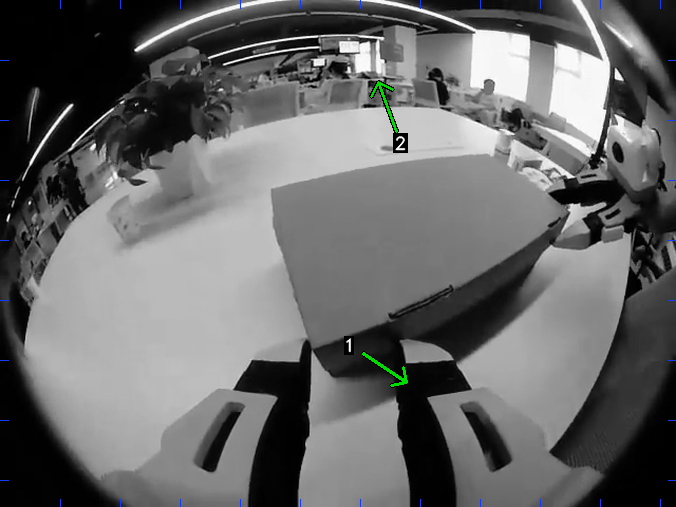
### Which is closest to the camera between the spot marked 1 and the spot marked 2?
The spot marked 1.

